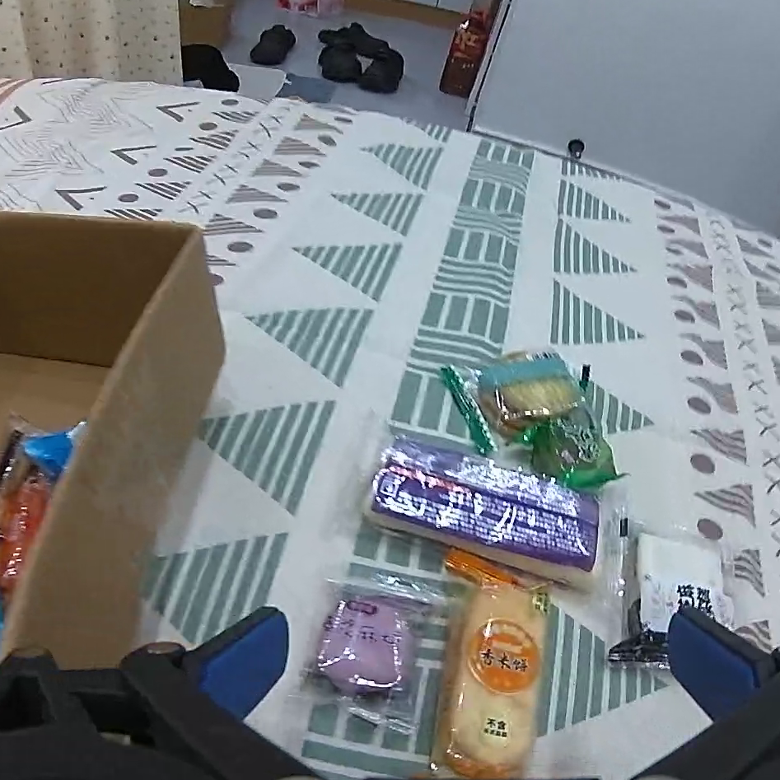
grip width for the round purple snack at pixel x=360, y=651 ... 0.032 metres
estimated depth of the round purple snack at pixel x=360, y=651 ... 0.220 metres
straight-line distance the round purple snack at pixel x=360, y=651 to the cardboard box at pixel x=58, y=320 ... 0.218 metres
